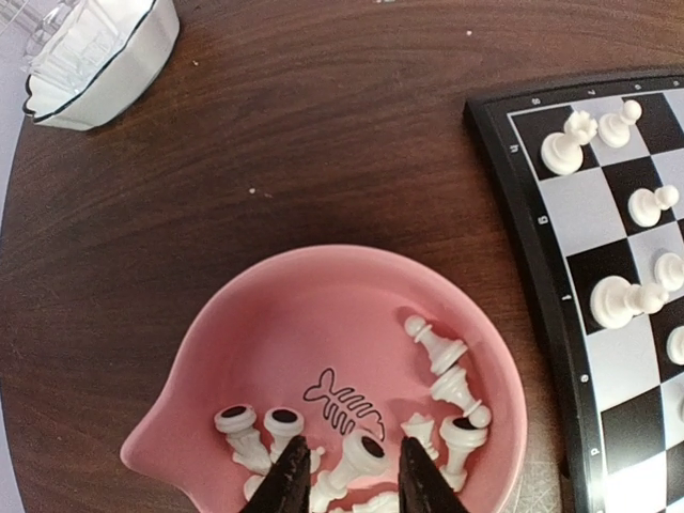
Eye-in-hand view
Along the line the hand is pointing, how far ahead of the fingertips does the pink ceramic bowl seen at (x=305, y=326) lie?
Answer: 2.3 in
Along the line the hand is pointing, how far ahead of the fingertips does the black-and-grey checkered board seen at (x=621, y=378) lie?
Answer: 0.8 in
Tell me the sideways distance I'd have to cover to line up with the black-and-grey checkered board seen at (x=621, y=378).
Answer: 4.2 in right
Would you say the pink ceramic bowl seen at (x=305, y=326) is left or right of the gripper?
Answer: Left
